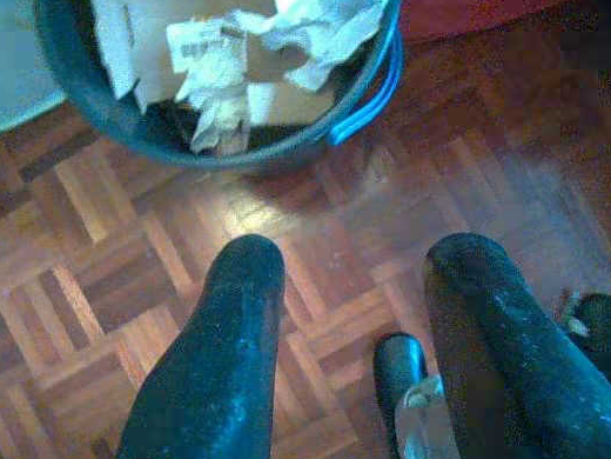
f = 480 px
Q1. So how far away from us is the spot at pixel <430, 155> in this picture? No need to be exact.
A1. 633 millimetres.

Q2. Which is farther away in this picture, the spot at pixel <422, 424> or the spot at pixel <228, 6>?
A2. The spot at pixel <228, 6>.

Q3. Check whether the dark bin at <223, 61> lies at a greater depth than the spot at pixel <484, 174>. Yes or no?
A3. No.

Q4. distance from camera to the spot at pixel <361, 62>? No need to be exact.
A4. 385 millimetres.

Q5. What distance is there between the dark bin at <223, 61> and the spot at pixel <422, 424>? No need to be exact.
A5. 342 millimetres.

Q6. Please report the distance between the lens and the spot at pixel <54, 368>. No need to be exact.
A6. 650 millimetres.

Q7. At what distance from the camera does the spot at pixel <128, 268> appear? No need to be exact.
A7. 649 millimetres.

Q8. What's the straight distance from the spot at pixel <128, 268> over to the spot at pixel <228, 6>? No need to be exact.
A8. 389 millimetres.

